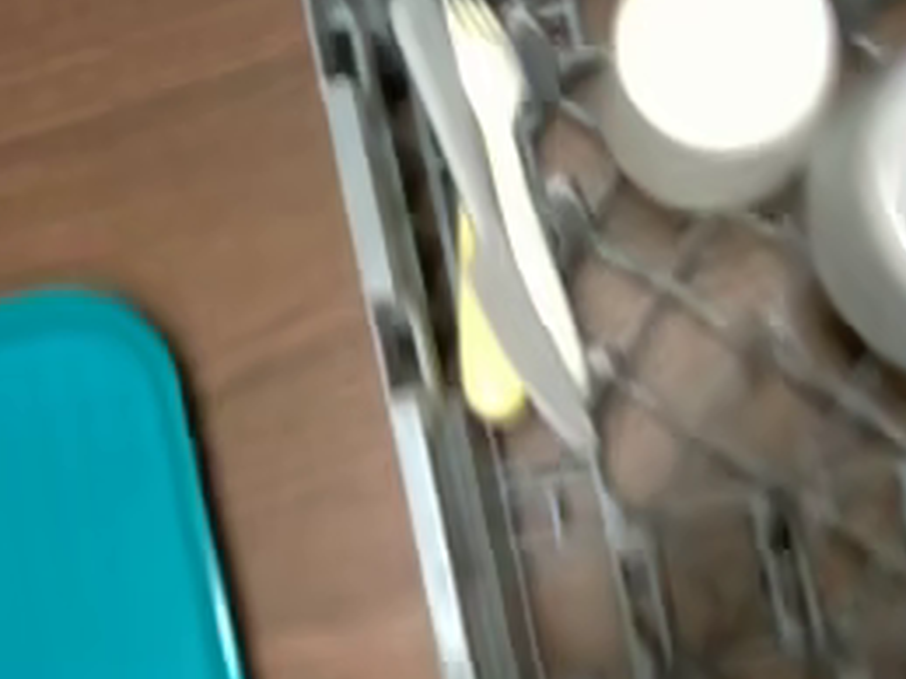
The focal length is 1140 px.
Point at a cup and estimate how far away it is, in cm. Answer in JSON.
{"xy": [725, 61], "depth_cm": 29.9}
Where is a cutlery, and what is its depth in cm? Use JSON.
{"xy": [494, 225], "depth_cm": 37.3}
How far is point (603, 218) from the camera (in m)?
0.41
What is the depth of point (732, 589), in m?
0.40
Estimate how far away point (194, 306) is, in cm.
44.0
